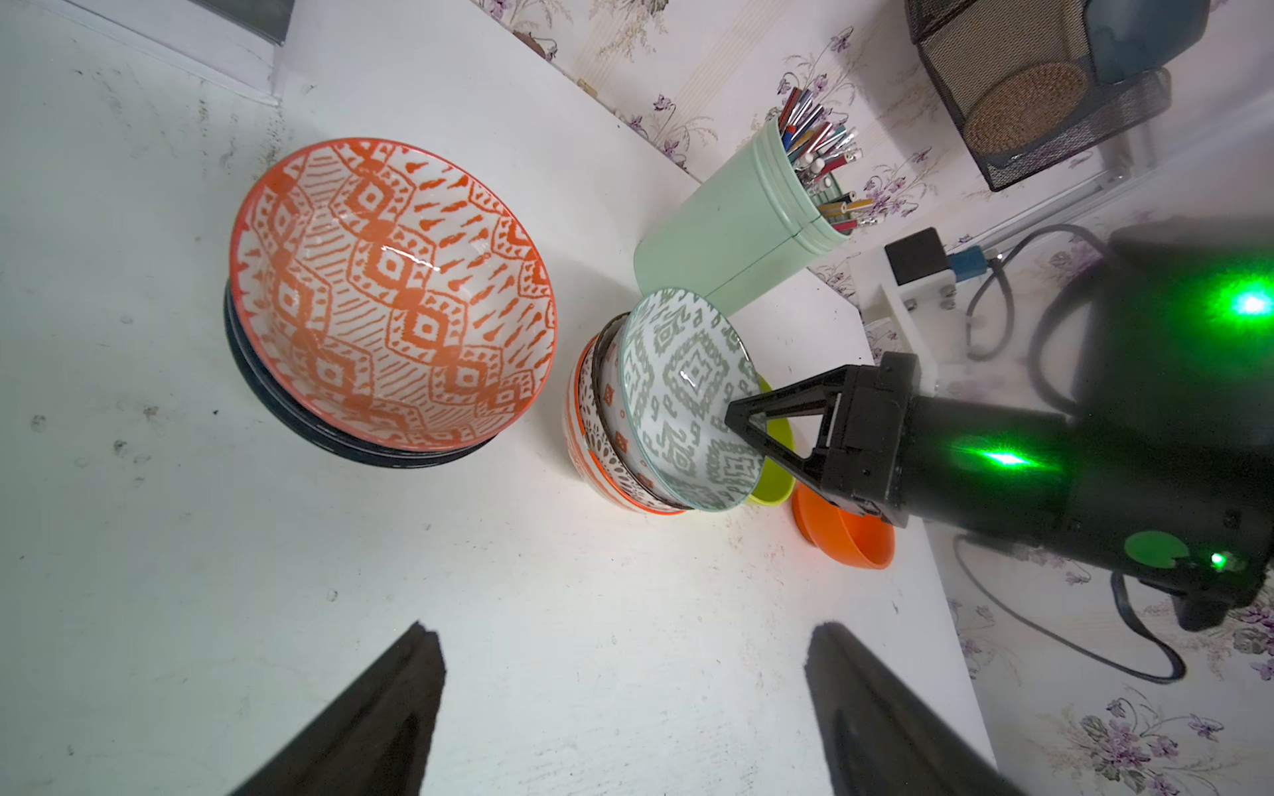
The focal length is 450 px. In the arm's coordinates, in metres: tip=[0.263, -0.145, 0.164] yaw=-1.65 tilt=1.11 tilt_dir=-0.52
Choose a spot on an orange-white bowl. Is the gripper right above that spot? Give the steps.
Orange-white bowl: pixel (393, 297)
Spot straight below the gripper: (401, 642)
Error right in the image ≈ -0.046 m
Error up in the image ≈ 0.134 m
Image right, in the arm's axes = (cos(yaw), sin(yaw)) = (cos(-1.65), sin(-1.65)) = (-0.079, -0.997)
Image up, in the arm's axes = (-sin(yaw), cos(yaw)) = (0.997, -0.079)
Move = error right * image right + error up * image up = -0.046 * (-0.079, -0.997) + 0.134 * (0.997, -0.079) = (0.137, 0.035) m
New position = tip + move = (0.263, -0.145) + (0.137, 0.035) = (0.400, -0.110) m
Length of the move = sqrt(0.137^2 + 0.035^2) = 0.141 m
Lined up (within 0.02 m)? 0.141 >= 0.02, so no
